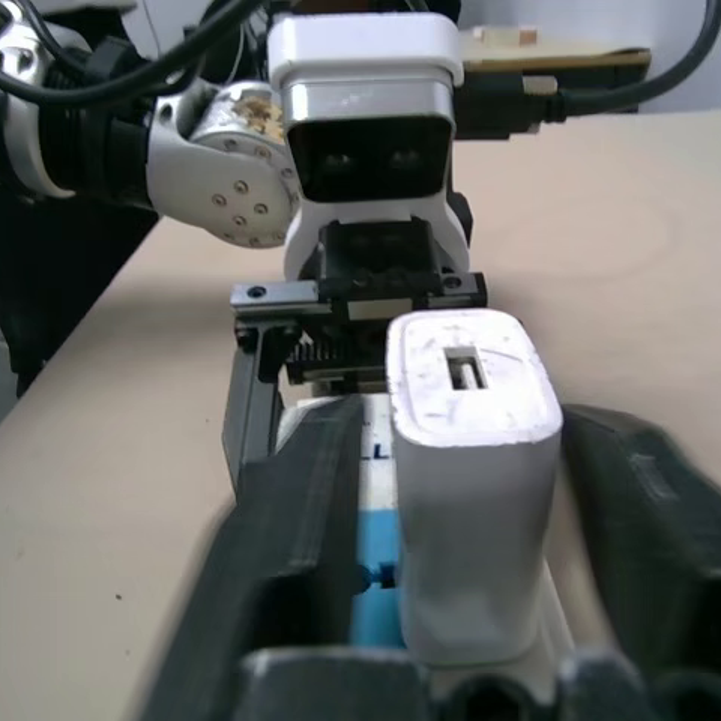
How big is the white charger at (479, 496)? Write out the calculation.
Actual span ≈ 6.1 cm
Edges: (469, 310), (488, 661)
Apparent span = sqrt((488 - 469)^2 + (661 - 310)^2) = 352 px
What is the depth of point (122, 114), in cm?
23.2
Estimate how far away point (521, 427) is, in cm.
8.1
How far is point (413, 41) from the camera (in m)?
0.135
